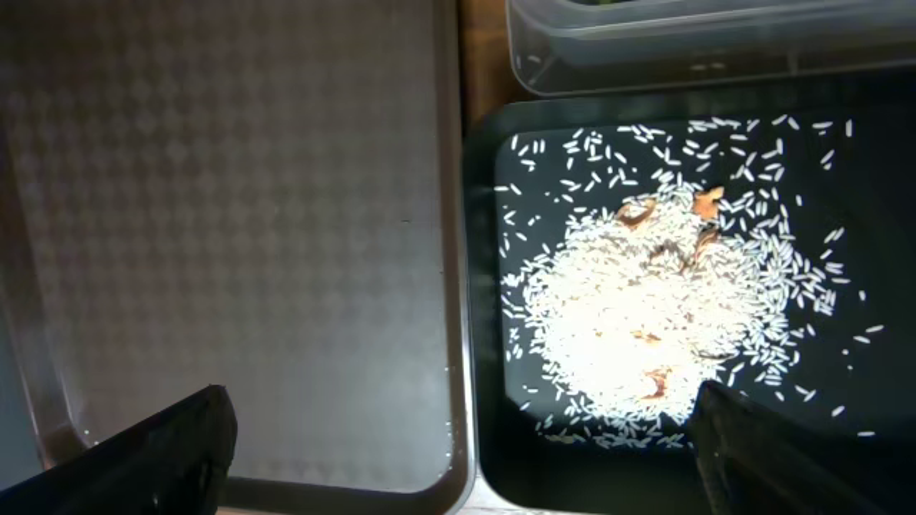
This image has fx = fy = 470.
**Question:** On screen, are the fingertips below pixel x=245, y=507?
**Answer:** No.

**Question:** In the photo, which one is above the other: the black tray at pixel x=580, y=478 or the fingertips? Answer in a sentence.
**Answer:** The fingertips appear above the black tray at pixel x=580, y=478 in the photo.

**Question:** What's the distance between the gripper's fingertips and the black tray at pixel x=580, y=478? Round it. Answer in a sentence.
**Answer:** From the end effector fingertips to the black tray at pixel x=580, y=478 it is 18 cm.

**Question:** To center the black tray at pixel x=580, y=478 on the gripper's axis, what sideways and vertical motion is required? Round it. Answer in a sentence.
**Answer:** In the tool frame, pointing the fingers straight at the black tray at pixel x=580, y=478 calls for a shift of 7 cm to the right and 14 cm down.

